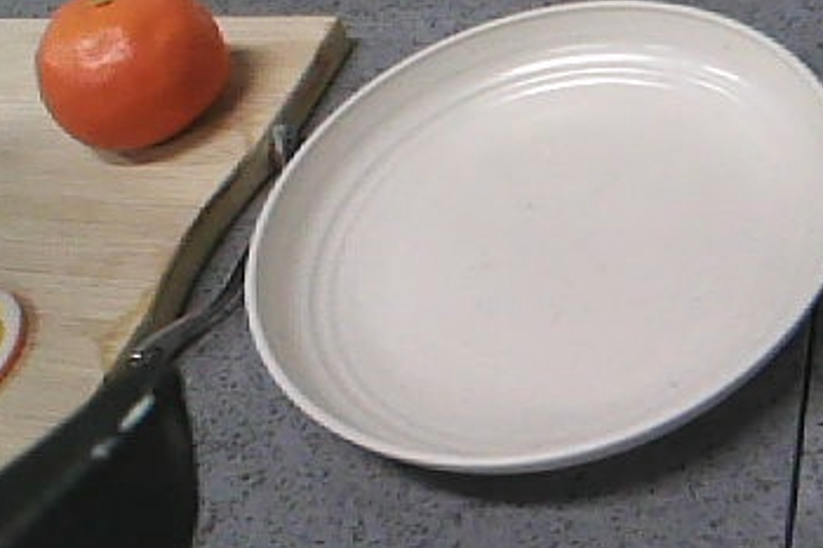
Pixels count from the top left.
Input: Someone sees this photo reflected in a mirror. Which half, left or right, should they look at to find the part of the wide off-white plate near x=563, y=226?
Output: Left.
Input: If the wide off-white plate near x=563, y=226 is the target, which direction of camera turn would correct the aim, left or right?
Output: Right.
